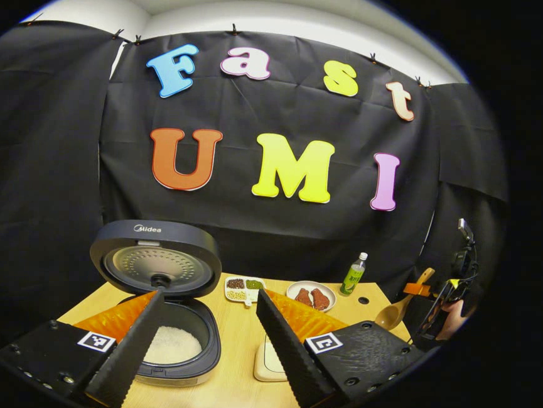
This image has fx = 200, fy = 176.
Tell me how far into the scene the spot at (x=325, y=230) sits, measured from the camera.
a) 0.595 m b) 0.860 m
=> b
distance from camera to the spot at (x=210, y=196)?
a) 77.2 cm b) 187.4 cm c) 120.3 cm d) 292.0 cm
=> a
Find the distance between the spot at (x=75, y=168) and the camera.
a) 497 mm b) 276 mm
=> a
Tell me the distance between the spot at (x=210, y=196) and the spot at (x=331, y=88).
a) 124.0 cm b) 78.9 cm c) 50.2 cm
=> b
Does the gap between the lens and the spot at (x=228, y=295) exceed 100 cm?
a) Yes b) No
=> b
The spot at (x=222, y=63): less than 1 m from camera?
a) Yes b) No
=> a
